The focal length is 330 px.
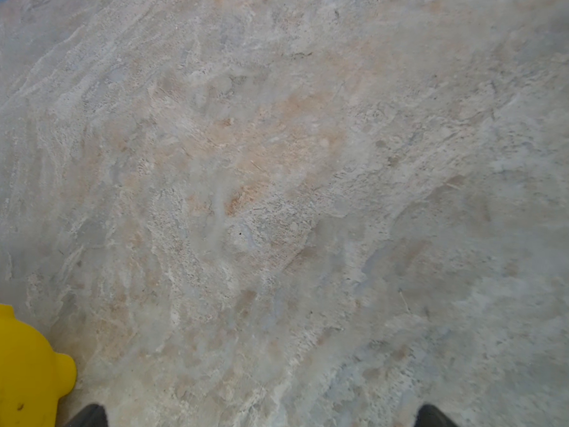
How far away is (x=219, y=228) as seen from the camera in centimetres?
22.4

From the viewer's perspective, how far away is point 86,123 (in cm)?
29.4

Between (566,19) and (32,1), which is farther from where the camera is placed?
(32,1)

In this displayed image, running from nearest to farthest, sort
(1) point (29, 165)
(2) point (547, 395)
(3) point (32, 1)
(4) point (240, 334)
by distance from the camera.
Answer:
(2) point (547, 395), (4) point (240, 334), (1) point (29, 165), (3) point (32, 1)

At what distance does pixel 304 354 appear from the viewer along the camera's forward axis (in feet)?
0.607

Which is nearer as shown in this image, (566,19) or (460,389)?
(460,389)

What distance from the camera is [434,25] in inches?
8.95

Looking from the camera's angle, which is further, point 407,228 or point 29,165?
point 29,165

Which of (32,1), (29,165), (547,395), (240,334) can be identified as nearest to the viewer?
(547,395)

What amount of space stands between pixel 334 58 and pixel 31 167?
0.945 feet

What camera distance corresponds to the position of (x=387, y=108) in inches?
8.59

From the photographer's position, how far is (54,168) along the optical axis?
28.9cm

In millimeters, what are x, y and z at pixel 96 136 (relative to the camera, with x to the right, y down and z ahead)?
(-169, -63, 285)

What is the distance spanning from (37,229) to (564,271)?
1.212 ft

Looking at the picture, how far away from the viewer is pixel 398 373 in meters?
0.170

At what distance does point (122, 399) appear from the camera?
0.204 meters

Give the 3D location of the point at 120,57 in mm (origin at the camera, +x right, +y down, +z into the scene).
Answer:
(-155, -136, 308)

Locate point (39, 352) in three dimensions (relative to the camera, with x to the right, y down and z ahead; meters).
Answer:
(-0.151, 0.079, 0.185)

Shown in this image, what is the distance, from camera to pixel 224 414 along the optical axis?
18.5 cm

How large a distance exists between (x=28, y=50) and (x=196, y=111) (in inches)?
10.09

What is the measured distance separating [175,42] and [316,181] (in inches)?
7.28

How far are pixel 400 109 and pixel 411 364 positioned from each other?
14.2 cm

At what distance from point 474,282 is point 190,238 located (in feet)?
0.574
